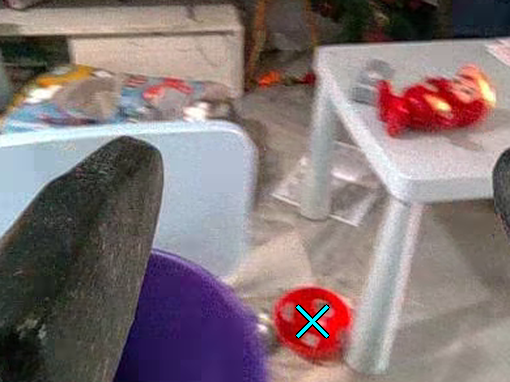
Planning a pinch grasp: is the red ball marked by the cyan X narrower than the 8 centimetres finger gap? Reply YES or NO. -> NO
